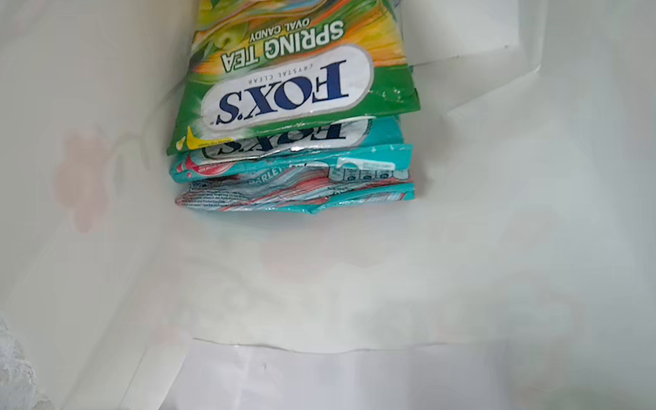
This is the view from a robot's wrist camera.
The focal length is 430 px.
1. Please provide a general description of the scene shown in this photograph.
Several candy packets are stacked together on a pale, whitish surface with faint, blurry pinkish patterns. The uppermost packet is green and yellow, and those beneath it are teal. Plain white, paper-like pieces are visible at the upper right and along the bottom of the view.
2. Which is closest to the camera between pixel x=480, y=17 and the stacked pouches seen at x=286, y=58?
the stacked pouches seen at x=286, y=58
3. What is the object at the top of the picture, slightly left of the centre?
It is a stack of Fox's candy packets.
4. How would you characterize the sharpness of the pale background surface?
Soft and hazy.
